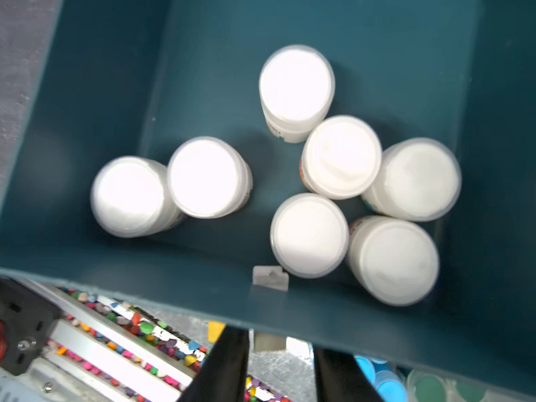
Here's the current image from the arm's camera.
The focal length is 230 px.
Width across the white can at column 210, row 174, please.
about 34 millimetres
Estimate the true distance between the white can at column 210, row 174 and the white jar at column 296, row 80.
about 54 millimetres
